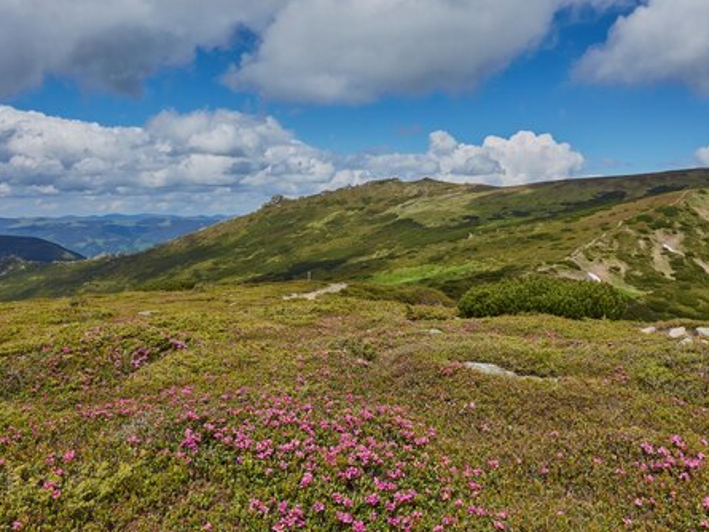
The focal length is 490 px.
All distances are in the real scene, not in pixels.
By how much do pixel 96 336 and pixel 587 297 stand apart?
41892 millimetres

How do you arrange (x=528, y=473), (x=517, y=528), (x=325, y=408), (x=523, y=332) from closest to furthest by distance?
(x=517, y=528) < (x=528, y=473) < (x=325, y=408) < (x=523, y=332)

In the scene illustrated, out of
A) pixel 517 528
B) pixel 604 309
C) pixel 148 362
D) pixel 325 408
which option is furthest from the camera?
pixel 604 309

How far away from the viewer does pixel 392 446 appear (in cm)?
1364

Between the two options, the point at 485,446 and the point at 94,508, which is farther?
the point at 485,446

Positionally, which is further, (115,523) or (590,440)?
(590,440)

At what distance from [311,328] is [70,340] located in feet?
51.1

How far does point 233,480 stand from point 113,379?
1128cm

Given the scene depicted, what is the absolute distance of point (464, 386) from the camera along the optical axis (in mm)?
18563

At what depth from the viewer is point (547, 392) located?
17494 mm

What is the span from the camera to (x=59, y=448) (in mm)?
13948

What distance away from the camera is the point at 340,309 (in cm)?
4777

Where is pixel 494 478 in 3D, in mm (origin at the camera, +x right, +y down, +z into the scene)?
(3621, 5495, 12472)

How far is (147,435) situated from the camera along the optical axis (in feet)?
46.3

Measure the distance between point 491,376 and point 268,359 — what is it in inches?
412

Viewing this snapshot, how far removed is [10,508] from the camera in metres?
11.1

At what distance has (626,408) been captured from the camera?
16049 millimetres

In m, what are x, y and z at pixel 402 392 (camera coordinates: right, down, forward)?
(1.86, 4.90, 18.66)

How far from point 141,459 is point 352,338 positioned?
16.4 metres

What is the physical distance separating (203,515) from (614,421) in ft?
40.1

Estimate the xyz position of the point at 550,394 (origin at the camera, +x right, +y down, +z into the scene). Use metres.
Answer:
(7.08, 4.65, 17.40)

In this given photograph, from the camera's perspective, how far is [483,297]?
49.2 metres

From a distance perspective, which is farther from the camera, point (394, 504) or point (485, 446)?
point (485, 446)
